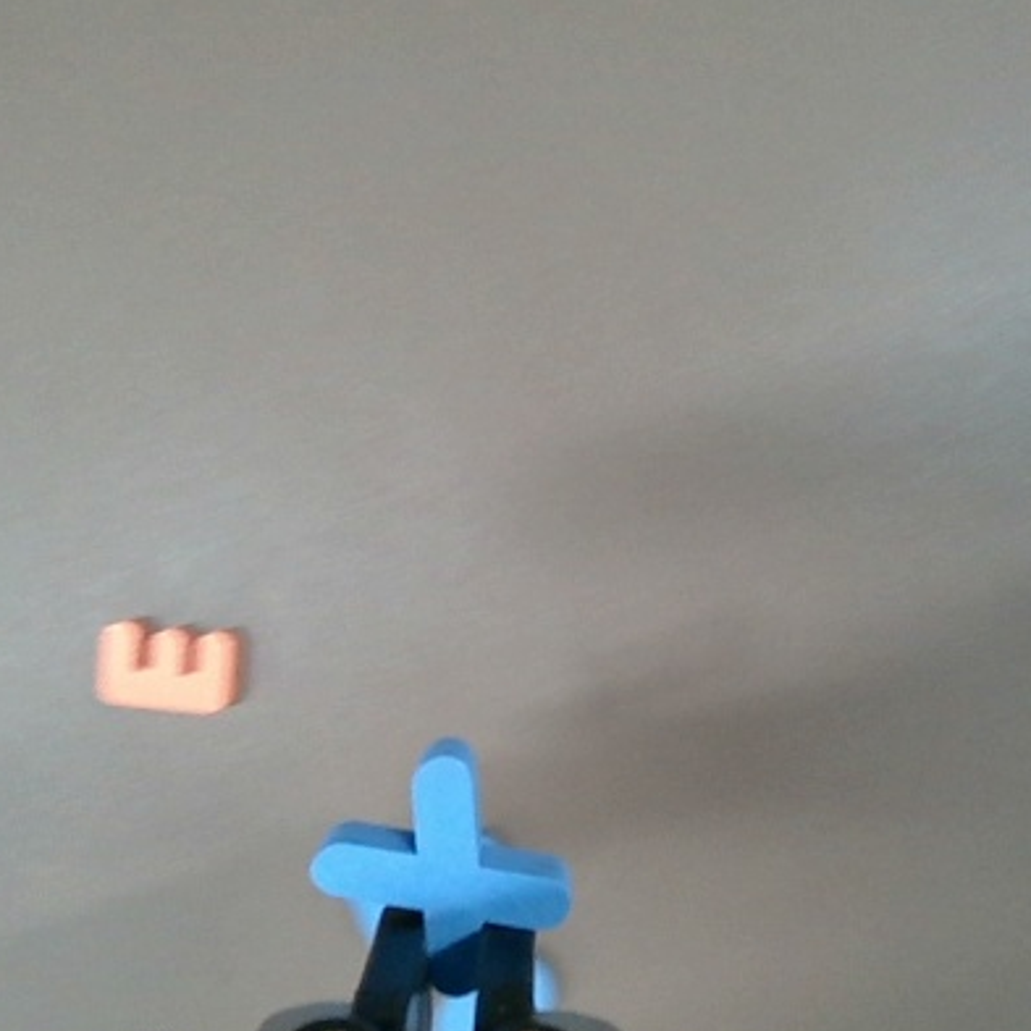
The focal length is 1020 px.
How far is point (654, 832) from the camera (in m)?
0.257
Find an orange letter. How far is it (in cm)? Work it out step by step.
Position in the image: (169, 665)
Endpoints: (95, 661), (244, 674)
Size in pixels = sqrt((244 - 95)**2 + (674 - 661)**2) = 150 px
Real size ~ 3.6 cm
Distance from the camera = focal length * real size / size in pixels = 1020 * 3.6 / 150 = 24.5 cm
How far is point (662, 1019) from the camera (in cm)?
26.1
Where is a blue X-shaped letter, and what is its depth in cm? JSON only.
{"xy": [444, 864], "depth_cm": 14.9}
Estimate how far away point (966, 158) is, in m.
0.241
